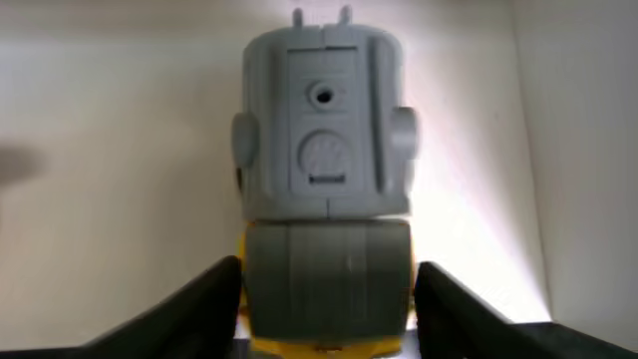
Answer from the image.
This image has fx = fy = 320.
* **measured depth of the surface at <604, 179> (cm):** 12.2
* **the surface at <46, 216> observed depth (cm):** 13.6
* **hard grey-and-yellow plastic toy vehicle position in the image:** <324, 170>
